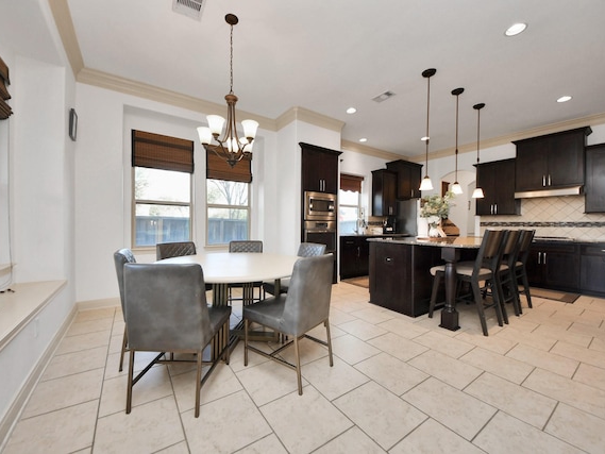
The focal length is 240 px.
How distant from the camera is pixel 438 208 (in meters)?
3.12

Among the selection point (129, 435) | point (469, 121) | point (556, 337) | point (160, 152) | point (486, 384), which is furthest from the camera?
point (469, 121)

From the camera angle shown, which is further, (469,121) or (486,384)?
(469,121)

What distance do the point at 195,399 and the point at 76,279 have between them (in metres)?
2.56

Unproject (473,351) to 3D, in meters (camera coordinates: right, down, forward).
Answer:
(1.47, 1.08, 2.19)

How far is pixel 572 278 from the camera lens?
13.2 feet

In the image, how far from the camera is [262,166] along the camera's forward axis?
4488mm

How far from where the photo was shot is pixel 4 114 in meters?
1.96

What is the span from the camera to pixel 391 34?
7.99 feet

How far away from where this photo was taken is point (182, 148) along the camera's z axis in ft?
12.3

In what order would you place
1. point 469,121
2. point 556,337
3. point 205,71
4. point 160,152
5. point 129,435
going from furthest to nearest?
point 469,121, point 160,152, point 205,71, point 556,337, point 129,435

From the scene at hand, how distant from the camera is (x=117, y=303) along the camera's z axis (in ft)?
10.3

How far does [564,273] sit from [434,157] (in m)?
3.54

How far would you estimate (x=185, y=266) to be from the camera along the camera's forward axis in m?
1.34

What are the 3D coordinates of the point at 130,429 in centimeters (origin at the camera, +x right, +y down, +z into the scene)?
(-94, 109, 129)

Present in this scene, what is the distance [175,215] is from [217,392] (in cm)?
293

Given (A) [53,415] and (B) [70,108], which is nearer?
(A) [53,415]

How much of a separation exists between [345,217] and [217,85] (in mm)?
3731

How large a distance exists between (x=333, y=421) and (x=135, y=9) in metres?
3.50

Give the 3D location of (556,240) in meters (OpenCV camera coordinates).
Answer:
(4.12, 0.22, 4.17)

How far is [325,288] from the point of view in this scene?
5.94 ft

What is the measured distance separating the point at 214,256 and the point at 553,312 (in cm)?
419

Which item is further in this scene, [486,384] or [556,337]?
[556,337]
